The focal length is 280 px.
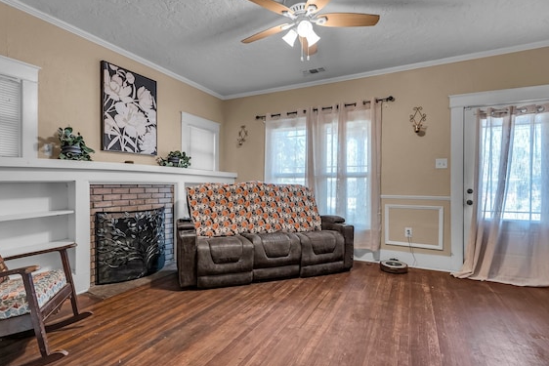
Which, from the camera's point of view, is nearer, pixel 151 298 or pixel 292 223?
pixel 151 298

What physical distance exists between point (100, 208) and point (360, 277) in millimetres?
2856

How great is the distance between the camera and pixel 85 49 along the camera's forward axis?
109 inches

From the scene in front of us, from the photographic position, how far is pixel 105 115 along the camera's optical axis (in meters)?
2.91

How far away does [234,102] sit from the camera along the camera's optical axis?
4772mm

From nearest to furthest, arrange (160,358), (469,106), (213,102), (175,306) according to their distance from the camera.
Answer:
1. (160,358)
2. (175,306)
3. (469,106)
4. (213,102)

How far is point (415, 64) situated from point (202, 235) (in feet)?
10.9

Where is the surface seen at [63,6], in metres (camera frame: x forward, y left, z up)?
(2.32, 1.79, 1.49)

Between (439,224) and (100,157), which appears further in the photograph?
(439,224)

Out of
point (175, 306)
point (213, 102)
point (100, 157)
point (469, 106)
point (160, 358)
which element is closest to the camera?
point (160, 358)

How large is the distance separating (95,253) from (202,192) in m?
1.27

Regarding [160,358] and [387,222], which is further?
[387,222]

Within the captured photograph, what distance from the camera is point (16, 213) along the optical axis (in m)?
2.27

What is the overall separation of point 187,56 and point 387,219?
3220 mm

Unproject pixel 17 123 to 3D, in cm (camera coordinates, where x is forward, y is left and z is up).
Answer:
(228, 218, 50)

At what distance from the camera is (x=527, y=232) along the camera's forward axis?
3095 millimetres

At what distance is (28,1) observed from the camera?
2250 mm

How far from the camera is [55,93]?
2524 mm

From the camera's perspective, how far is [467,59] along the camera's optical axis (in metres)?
3.43

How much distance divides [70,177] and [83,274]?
3.03 feet

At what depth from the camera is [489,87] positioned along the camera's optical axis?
3332 millimetres

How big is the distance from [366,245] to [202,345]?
2653 mm

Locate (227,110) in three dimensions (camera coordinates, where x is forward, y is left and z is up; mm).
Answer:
(4837, 826, 1239)
